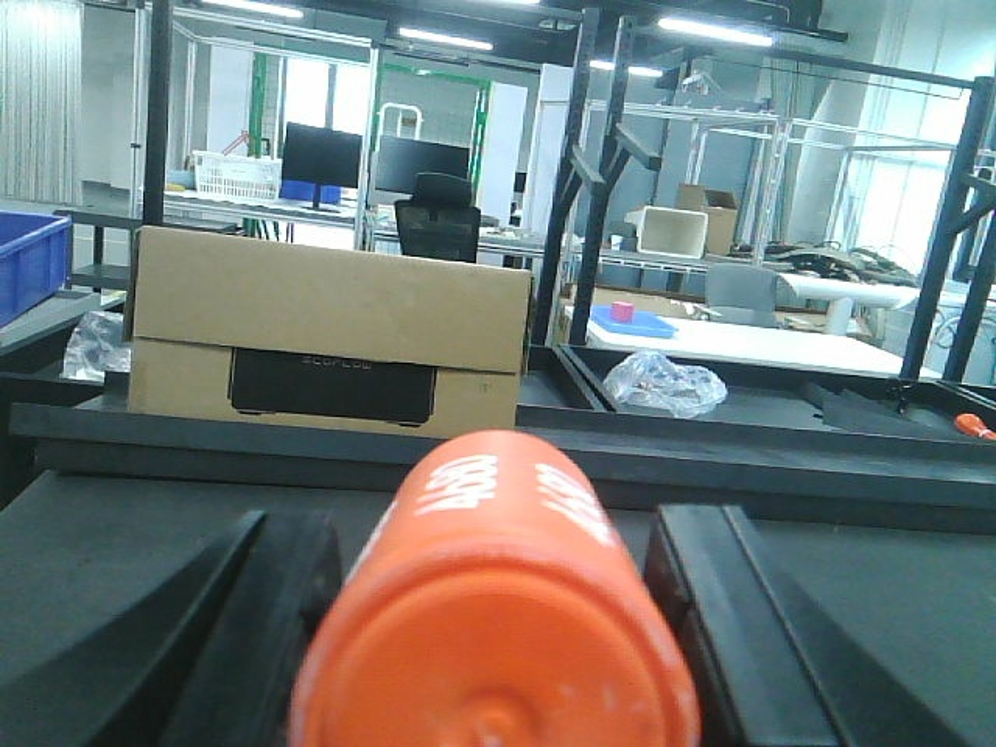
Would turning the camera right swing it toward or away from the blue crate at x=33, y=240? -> away from
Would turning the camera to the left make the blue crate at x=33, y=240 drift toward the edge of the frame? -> no
